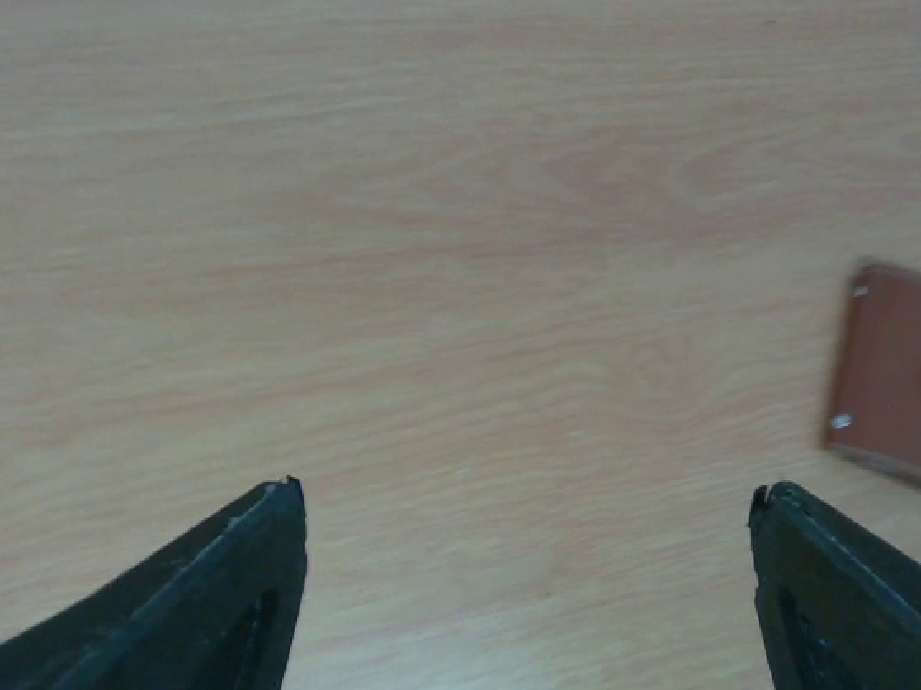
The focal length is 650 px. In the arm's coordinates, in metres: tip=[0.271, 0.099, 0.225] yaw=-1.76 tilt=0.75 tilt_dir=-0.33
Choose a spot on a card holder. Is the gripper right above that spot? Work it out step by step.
Card holder: at (911, 377)
Going straight down, the gripper lands at: (466, 494)
Error right in the image ≈ 0.229 m
Error up in the image ≈ 0.058 m
Image right, in the arm's axes = (cos(yaw), sin(yaw)) = (cos(-1.76), sin(-1.76)) = (-0.188, -0.982)
Image up, in the arm's axes = (-sin(yaw), cos(yaw)) = (0.982, -0.188)
Move = error right × image right + error up × image up = 0.229 × (-0.188, -0.982) + 0.058 × (0.982, -0.188) = (0.014, -0.236) m
Goal = tip + move = (0.271, 0.099) + (0.014, -0.236) = (0.285, -0.137) m
Length of the move = √(0.014² + (-0.236)²) = 0.236 m
Lined up (within 0.02 m)? 0.236 ≥ 0.02, so no
